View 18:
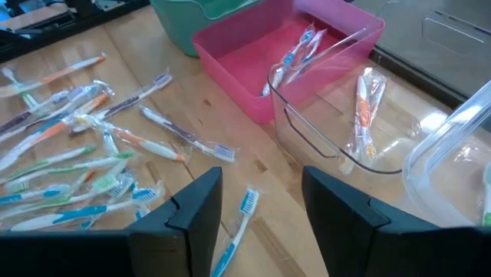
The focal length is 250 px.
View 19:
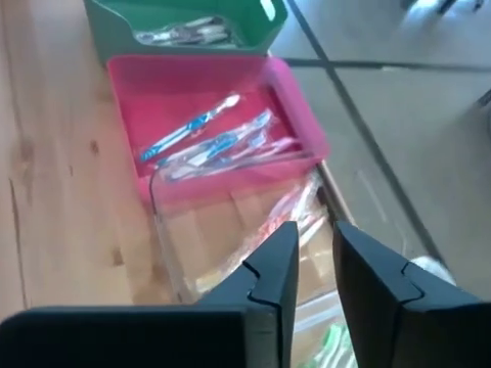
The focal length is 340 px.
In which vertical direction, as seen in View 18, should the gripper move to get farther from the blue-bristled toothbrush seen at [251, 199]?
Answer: up
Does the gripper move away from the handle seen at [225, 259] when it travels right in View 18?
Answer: Yes.
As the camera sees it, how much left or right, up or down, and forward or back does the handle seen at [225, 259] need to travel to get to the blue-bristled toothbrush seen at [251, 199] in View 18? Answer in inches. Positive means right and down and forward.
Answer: (+1.1, -2.2, +1.2)
